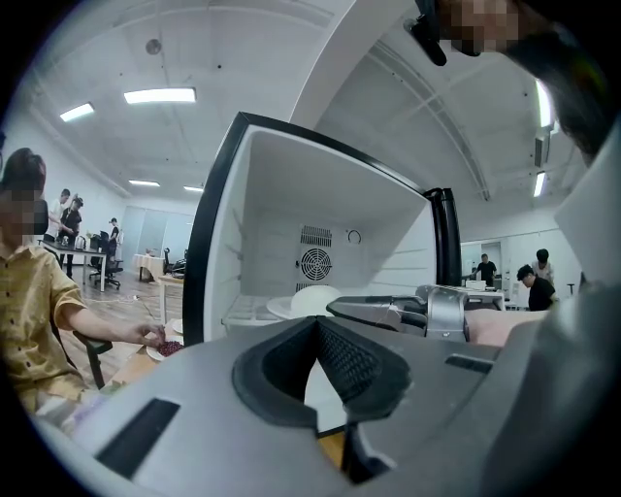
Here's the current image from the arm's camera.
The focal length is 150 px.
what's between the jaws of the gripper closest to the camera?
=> nothing that i can see
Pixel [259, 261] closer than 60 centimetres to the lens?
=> yes
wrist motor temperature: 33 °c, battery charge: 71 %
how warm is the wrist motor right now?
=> the wrist motor is at 33 °c.
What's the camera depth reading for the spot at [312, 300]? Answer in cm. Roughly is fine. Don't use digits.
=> nineteen centimetres
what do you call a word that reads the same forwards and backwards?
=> a palindrome
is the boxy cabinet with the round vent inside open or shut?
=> it's open, with its inside in full view.
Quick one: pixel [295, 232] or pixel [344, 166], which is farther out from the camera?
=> pixel [295, 232]
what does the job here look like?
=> it looks like someone is using a gripper to move white dishware in or out of a small cabinet.
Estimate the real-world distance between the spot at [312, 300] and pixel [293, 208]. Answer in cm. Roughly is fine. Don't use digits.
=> twenty-three centimetres
